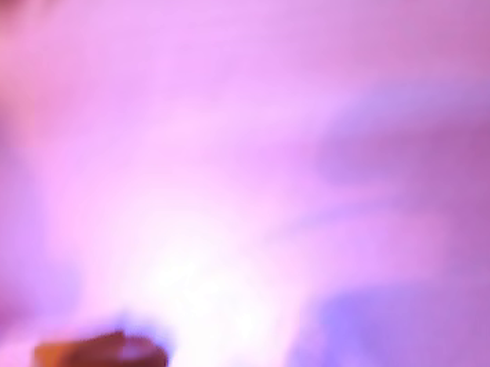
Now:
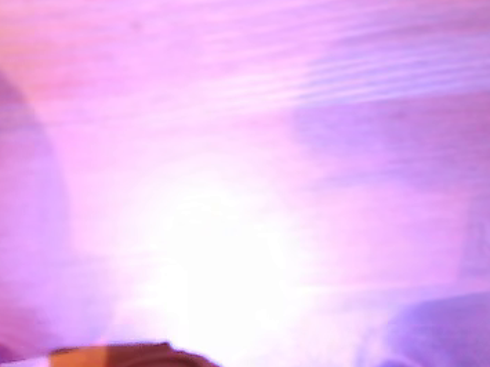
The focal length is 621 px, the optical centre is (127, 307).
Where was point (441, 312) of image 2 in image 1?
[352, 299]
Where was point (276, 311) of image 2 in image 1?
[219, 293]
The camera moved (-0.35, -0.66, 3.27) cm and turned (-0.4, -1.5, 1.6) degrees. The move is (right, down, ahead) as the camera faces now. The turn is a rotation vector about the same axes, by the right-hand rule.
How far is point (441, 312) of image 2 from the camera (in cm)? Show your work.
Same point in image 1: (352, 299)
Lens distortion: small
Corrected for the turn = (352, 299) rotated by (0.4, 1.5, -1.6) degrees = (370, 288)
Shift in x = 370 - 441 = -71 px
Pixels from centre = 370 - 127 = 243 px
Depth = (focal length * move right - pixels from centre * move ahead) / shift = (621 * (-0.35) - 243 * 3.27) / (-71) = (-217.35 - 794.61) / (-71) = -1011.96 / (-71) = 14.3 cm
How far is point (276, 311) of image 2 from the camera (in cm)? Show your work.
Same point in image 1: (219, 293)
Lens distortion: small
Corrected for the turn = (219, 293) rotated by (0.4, 1.5, -1.6) degrees = (235, 286)
Shift in x = 235 - 276 = -41 px
Pixels from centre = 235 - 127 = 108 px
Depth = (focal length * move right - pixels from centre * move ahead) / shift = (621 * (-0.35) - 108 * 3.27) / (-41) = (-217.35 - 353.16) / (-41) = -570.51 / (-41) = 13.9 cm
